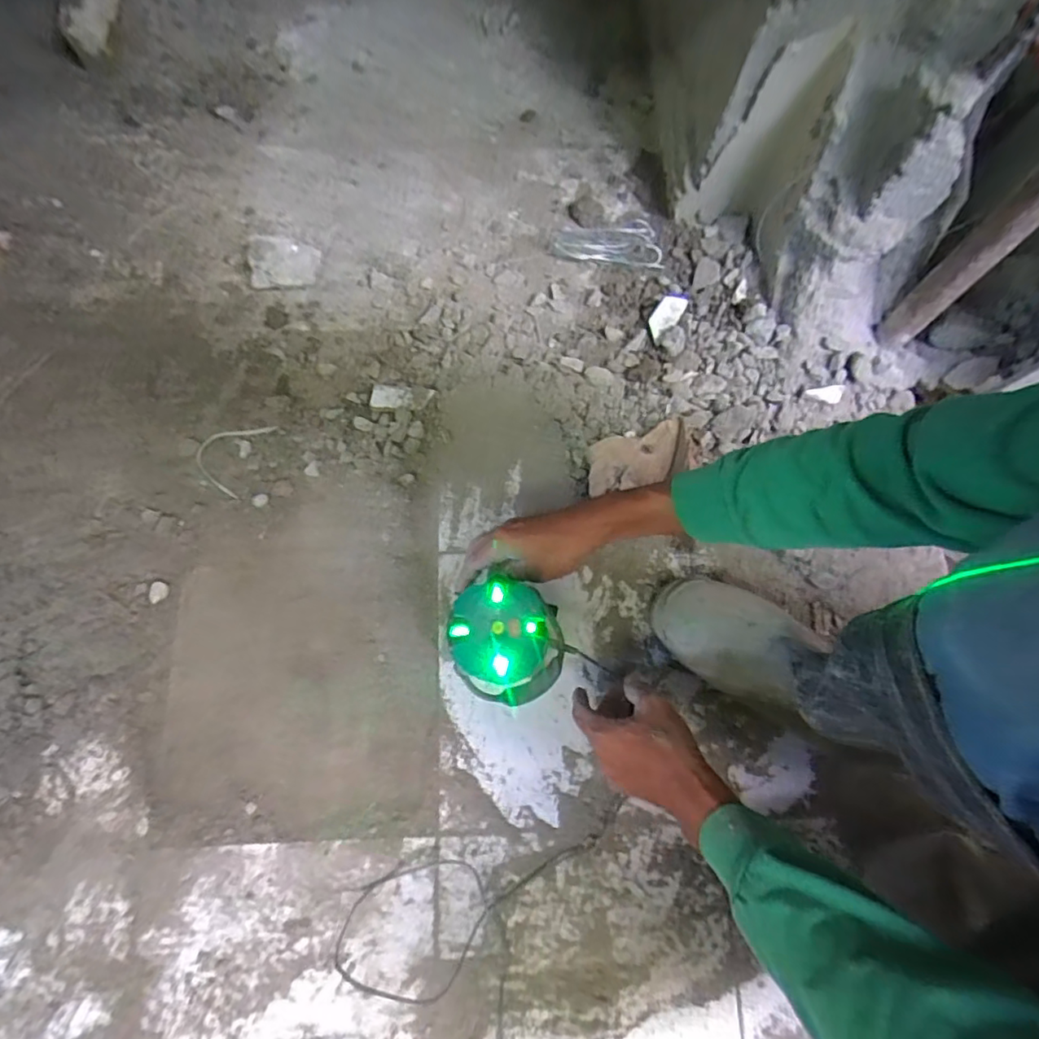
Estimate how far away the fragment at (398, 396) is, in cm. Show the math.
Edges: (370, 394), (432, 398)
Actual size ≈ 7.7 cm
Size in pixels = sqrt((432 - 370)^2 + (398 - 394)^2) = 62 px
Focal length ≈ 560 px
Distance = focal length * actual size / size in pixels = 560 * 7.7 / 62 = 69.5 cm
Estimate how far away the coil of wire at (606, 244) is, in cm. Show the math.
Edges: (550, 241), (663, 255)
Actual size ≈ 15.2 cm
Size in pixels = sqrt((663 - 550)^2 + (255 - 241)^2) = 114 px
Distance = focal length * actual size / size in pixels = 560 * 15.2 / 114 = 74.7 cm
